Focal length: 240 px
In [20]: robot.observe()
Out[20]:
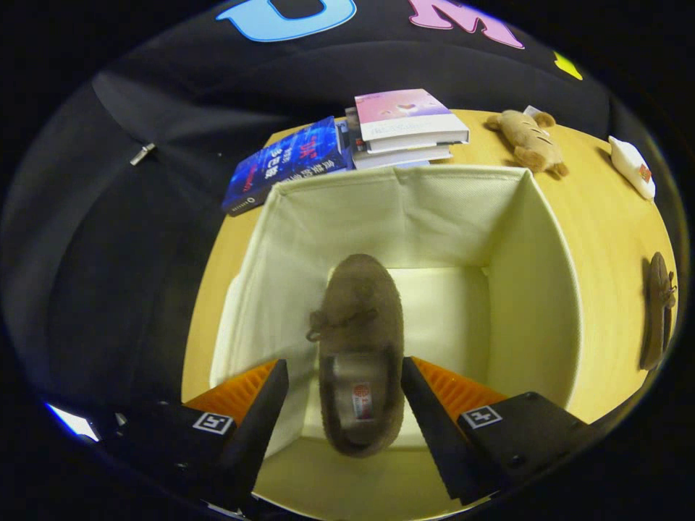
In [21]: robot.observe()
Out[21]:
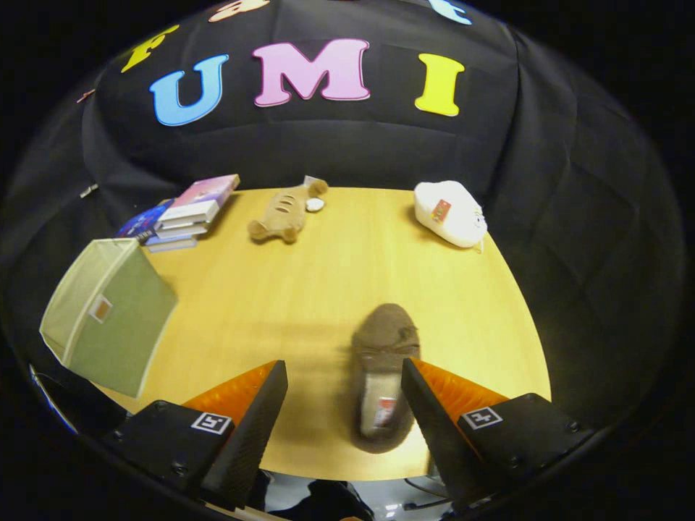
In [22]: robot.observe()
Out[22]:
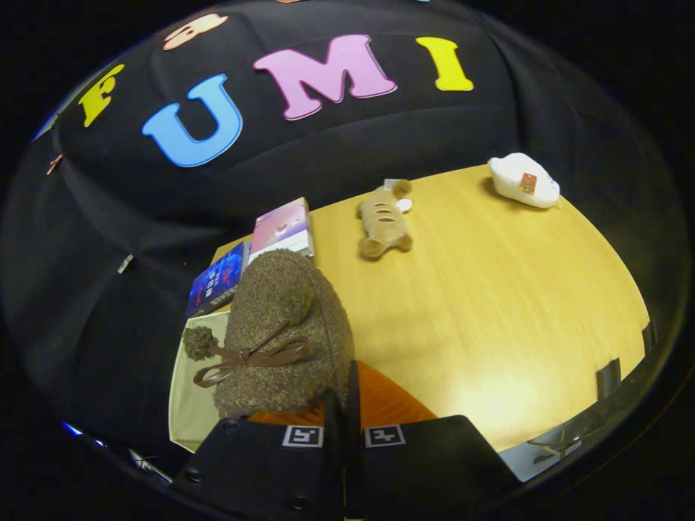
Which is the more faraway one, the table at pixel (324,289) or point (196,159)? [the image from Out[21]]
Point (196,159), it's more distant.

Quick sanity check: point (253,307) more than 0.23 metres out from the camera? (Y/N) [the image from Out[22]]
N

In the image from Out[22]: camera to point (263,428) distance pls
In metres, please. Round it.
Close to 0.06 metres.

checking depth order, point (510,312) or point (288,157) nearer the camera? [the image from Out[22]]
Point (510,312) is nearer.

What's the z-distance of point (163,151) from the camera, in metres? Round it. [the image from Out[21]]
Roughly 0.61 metres.

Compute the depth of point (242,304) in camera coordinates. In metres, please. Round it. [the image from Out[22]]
Depth: 0.13 metres.

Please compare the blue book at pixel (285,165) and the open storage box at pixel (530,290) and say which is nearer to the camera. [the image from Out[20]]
The open storage box is the nearer one.

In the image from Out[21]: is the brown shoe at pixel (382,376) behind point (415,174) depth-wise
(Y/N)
N

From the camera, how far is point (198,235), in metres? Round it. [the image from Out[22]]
0.84 metres or so.

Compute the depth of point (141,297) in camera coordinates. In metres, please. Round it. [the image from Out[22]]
I'd estimate 0.71 metres.

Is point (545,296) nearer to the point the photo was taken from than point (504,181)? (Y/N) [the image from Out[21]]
Y

